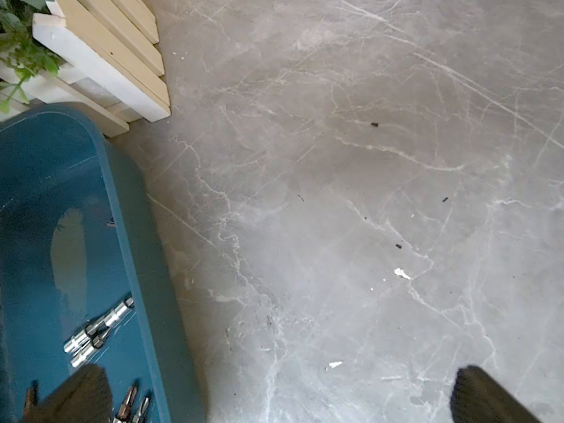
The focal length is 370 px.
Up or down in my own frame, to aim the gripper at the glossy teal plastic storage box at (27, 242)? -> Go down.
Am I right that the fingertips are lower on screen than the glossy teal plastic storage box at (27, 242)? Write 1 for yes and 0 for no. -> 1.
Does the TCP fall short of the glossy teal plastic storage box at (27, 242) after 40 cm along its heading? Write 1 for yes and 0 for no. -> 0
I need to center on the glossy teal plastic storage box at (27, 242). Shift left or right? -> The glossy teal plastic storage box at (27, 242)? left.
